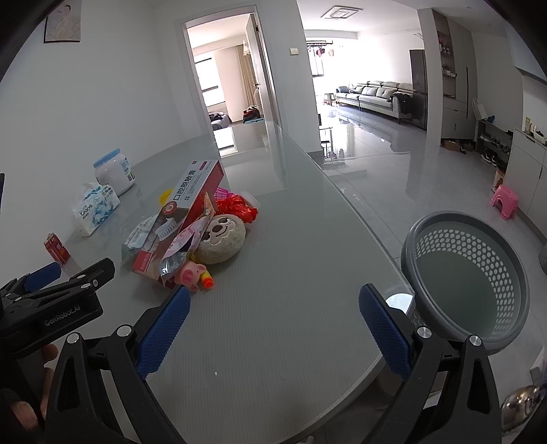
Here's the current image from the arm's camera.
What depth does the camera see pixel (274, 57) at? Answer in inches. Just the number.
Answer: 63.4
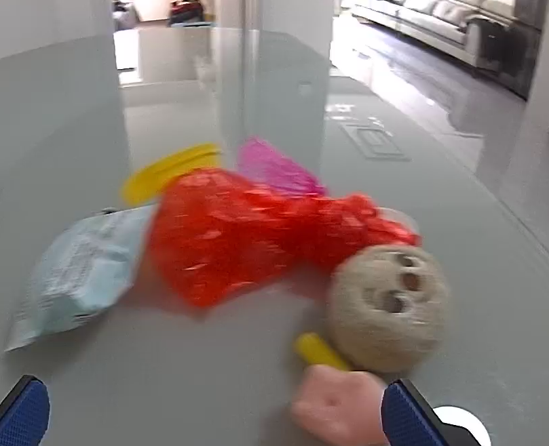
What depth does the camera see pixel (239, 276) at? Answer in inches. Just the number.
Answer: 9.8
